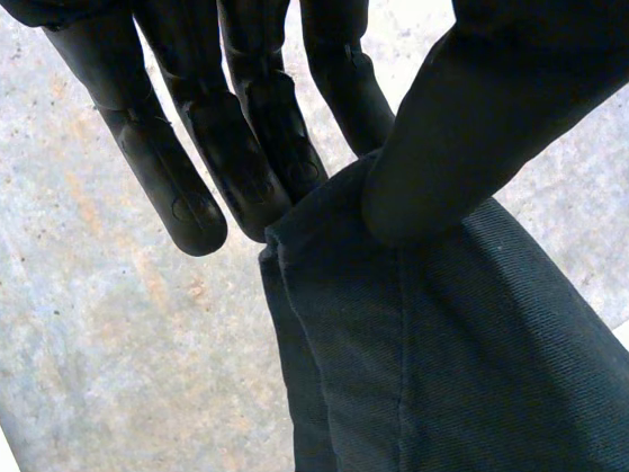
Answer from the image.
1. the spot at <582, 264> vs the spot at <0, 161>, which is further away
the spot at <582, 264>
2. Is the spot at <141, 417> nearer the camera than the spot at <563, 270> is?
yes
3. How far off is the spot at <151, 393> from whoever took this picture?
664 millimeters
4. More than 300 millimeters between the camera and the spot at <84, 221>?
yes
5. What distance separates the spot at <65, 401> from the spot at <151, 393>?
119 millimeters
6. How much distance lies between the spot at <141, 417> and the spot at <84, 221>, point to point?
310 millimeters
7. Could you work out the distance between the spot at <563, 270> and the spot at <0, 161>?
988 millimeters
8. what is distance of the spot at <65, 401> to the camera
639 millimeters
